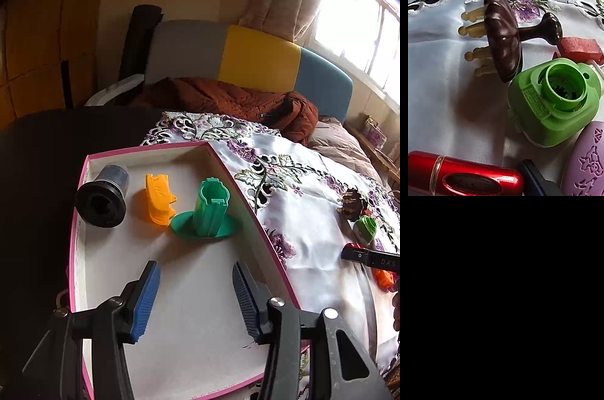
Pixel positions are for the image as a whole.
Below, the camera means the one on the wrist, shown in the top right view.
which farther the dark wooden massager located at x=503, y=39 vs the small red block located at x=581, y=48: small red block
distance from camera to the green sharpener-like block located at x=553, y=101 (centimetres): 10.5
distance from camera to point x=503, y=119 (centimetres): 13.4
